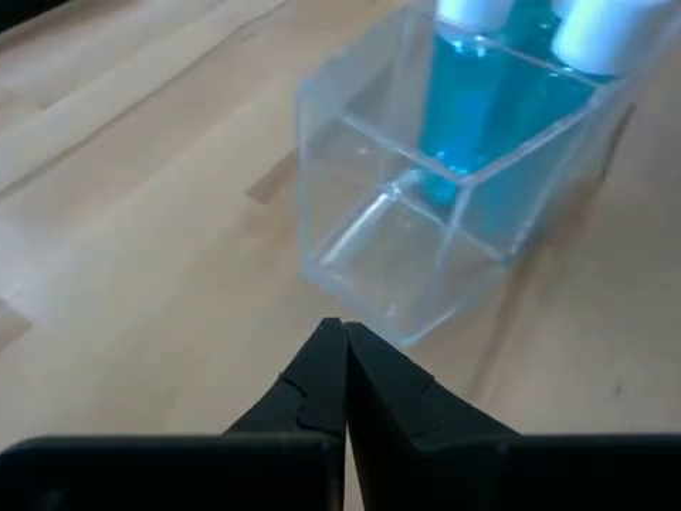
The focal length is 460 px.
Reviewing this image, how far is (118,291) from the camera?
0.719 feet

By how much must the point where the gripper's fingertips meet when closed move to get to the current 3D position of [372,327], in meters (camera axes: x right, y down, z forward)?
(0.014, 0.014, 0.111)

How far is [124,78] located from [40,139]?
8.0 centimetres

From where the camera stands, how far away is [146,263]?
0.758ft

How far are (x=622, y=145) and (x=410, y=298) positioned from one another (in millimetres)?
210

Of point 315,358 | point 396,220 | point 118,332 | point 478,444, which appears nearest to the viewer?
point 478,444

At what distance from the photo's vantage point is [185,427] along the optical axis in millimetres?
182

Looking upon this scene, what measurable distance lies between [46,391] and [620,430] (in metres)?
0.246

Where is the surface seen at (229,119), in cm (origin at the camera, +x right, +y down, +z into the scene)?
(-7.6, -9.2, 30.8)

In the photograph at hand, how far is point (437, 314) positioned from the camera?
0.229 m

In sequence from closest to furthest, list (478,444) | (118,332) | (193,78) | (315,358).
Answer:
(478,444), (315,358), (118,332), (193,78)

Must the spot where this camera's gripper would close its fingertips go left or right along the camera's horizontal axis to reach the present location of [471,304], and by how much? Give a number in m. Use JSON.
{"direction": "right", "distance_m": 0.064}

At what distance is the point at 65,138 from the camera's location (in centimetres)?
28.4

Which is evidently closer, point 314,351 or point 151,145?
point 314,351

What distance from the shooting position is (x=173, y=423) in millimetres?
184

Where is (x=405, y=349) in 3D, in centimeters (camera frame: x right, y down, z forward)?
(2.9, 4.4, 21.6)

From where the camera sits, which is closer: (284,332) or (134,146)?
(284,332)

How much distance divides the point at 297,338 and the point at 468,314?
0.280 feet

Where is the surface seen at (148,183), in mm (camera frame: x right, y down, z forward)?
(-115, -43, 266)

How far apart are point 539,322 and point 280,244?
136 mm

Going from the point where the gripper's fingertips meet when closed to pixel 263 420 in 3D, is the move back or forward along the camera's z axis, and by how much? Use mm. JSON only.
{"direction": "back", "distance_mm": 49}

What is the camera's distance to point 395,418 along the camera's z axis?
65 mm

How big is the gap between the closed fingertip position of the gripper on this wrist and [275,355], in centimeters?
10.5

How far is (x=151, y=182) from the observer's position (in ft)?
0.874

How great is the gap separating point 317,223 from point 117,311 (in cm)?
11.4

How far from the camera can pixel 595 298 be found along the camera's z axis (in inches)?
9.65

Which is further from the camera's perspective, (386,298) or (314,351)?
(386,298)
